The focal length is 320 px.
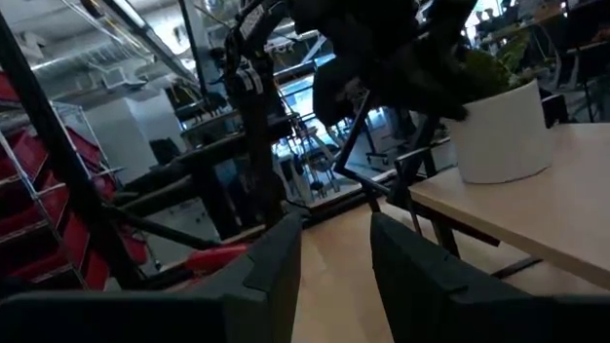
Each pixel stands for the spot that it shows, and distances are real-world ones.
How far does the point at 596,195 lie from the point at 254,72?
49.9 centimetres

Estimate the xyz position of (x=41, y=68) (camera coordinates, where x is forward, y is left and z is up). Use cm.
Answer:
(334.4, 282.2, 109.9)

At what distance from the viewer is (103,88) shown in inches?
139.80

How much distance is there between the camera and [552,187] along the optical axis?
0.743 feet

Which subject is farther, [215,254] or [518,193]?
[215,254]

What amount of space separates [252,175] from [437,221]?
43.1 centimetres

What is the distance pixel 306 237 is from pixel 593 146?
535 mm

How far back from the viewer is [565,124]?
34.9 centimetres

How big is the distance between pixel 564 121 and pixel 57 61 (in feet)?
14.44

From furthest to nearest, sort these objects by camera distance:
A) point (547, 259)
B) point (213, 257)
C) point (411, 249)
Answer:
point (213, 257) > point (547, 259) > point (411, 249)

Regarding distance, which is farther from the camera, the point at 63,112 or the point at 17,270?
the point at 63,112

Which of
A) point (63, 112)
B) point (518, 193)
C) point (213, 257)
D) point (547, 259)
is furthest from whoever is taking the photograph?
point (63, 112)

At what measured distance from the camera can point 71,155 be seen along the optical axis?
0.61 m

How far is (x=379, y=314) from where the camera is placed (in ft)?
1.25

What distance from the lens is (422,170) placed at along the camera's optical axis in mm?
351

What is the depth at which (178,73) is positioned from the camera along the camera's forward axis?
3791 millimetres

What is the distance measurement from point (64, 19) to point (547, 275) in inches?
172.45

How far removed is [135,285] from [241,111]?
1.426ft

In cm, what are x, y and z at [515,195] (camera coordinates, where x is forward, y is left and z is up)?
(23.6, -15.8, -1.8)

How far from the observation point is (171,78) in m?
3.79

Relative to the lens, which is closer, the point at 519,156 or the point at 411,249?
the point at 411,249

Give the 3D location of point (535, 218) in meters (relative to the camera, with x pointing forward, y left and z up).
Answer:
(0.197, -0.144, -0.030)

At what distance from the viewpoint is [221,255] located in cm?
65.8
